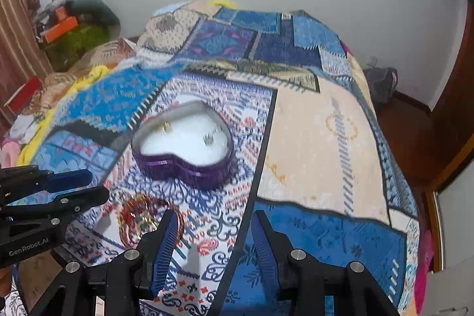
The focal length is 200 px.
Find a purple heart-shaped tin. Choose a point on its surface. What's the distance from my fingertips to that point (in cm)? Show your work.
Where the fingertips would meet: pixel (213, 222), depth ≈ 12.9 cm
Purple heart-shaped tin: pixel (185, 173), depth ≈ 18.1 cm
Forward = object depth − fingertip depth = 18.1 − 12.9 = 5.2 cm
Right of the fingertips ≈ -2.4 cm
Down from the fingertips ≈ -2.9 cm
Total distance = √(forward² + right² + down²) = √(5.2² + (-2.4)² + (-2.9)²) = 6.4 cm
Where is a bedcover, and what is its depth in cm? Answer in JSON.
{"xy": [311, 152], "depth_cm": 21.9}
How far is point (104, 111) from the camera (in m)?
0.288
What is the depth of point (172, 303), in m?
0.113
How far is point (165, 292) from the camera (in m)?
0.121
